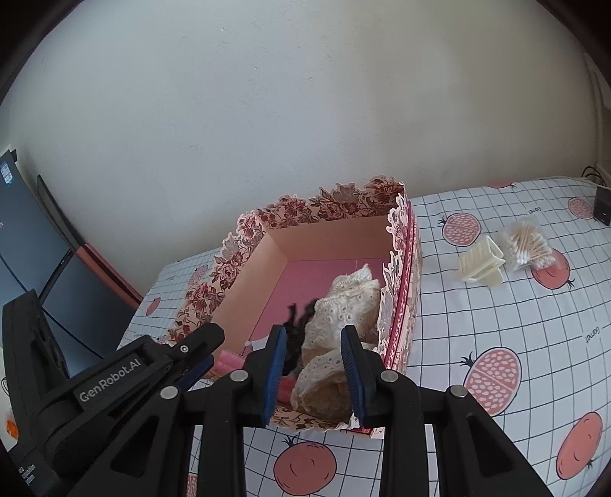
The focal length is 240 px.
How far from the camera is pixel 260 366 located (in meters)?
0.081

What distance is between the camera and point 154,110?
0.382 m

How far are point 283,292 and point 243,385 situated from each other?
0.902 feet

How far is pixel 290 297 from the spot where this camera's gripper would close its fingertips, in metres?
0.203

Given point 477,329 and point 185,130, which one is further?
point 185,130

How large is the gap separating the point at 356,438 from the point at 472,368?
0.123 meters

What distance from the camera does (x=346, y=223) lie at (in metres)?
0.294

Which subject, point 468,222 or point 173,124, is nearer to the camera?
point 468,222

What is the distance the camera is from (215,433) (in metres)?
0.048

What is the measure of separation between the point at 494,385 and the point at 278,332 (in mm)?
193

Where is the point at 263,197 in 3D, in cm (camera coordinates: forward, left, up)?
(51.4, 10.7, 15.7)

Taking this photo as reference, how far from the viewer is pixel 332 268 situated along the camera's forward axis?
33.4 cm

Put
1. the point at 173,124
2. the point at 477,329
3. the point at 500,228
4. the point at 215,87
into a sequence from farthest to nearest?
the point at 173,124
the point at 215,87
the point at 500,228
the point at 477,329

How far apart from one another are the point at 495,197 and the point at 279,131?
40.4 centimetres

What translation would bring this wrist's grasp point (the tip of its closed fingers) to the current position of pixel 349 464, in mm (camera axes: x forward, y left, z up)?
(19, -34, -139)

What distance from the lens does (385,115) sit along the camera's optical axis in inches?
12.99

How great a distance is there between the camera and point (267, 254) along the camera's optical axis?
356 mm

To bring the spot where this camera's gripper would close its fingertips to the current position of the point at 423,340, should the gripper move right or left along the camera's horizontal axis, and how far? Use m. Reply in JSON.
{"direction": "right", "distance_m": 0.110}

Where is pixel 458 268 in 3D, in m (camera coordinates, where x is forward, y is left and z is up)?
(0.234, -0.174, -0.003)

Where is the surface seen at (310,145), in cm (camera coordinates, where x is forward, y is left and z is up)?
(40.5, -0.1, 23.0)

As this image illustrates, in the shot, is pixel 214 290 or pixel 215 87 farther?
pixel 215 87

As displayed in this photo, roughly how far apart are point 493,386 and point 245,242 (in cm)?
34.5

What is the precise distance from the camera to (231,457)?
41 millimetres

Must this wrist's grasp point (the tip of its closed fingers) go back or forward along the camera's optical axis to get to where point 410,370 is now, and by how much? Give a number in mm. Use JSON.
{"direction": "forward", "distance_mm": 58}

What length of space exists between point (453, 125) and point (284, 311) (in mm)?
427

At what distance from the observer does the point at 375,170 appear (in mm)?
407

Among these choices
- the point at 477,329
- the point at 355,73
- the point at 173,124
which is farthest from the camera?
the point at 173,124
